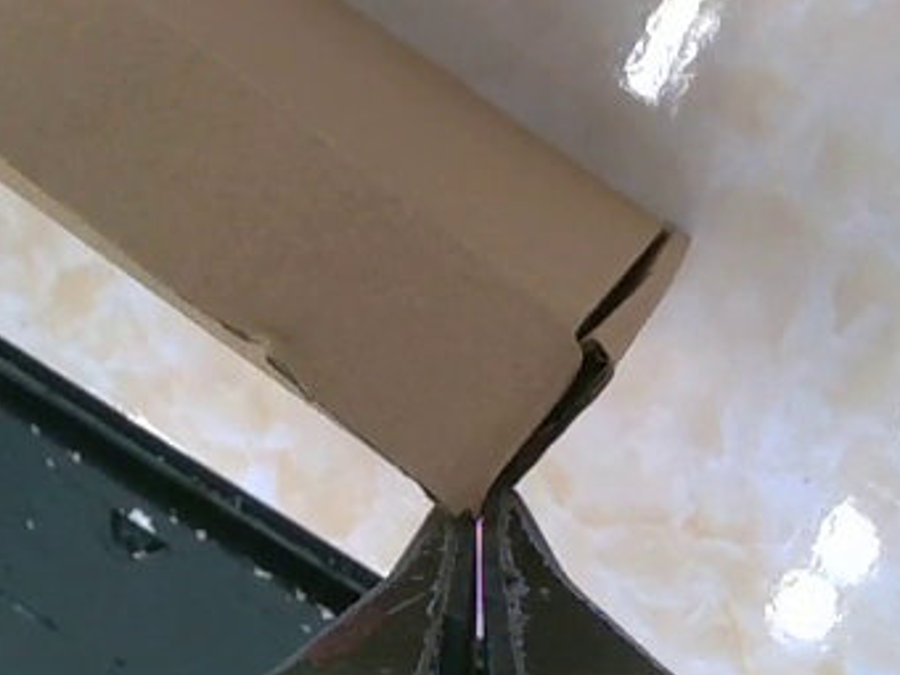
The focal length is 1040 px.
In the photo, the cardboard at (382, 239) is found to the left of the gripper.
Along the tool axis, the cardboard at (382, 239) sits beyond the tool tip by 22 mm.
